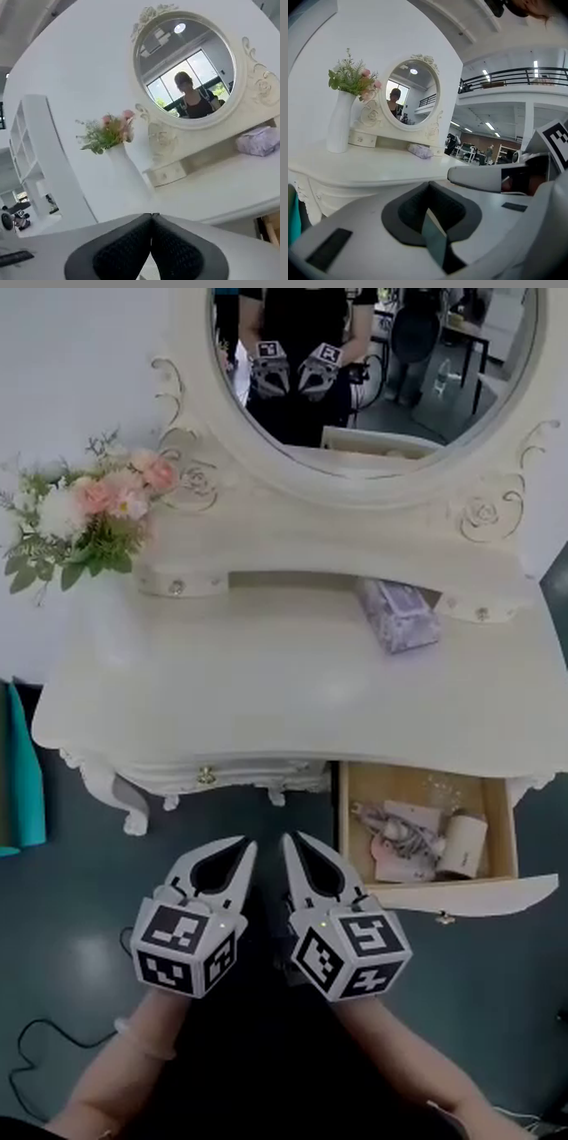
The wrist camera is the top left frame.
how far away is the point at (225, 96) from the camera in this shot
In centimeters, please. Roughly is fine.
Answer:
49 cm.
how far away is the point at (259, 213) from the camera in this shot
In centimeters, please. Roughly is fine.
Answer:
16 cm.
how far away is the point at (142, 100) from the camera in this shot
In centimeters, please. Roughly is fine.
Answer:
66 cm.
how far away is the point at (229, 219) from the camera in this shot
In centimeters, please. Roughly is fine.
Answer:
18 cm.
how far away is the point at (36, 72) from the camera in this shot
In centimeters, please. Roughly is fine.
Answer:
127 cm.
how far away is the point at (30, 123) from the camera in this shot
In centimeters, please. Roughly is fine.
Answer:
101 cm.
